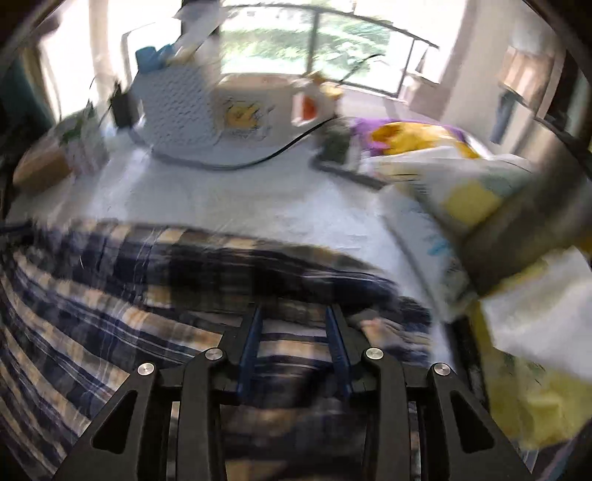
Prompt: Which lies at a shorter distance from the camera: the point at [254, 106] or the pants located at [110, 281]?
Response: pants located at [110, 281]

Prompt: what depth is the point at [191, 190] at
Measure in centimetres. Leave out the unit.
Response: 20.5

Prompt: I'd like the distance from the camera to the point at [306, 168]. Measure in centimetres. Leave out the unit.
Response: 23.1

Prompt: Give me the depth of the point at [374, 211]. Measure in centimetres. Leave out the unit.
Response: 19.9

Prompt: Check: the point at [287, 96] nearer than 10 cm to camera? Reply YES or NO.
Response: NO

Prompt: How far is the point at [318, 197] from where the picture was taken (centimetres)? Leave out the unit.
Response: 20.5

